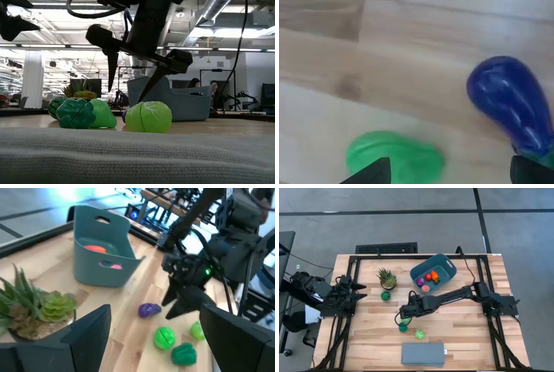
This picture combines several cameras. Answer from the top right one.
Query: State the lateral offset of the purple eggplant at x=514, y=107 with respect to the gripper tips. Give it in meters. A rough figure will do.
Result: Right by 0.03 meters
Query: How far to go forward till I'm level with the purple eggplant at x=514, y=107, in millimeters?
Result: 24 millimeters
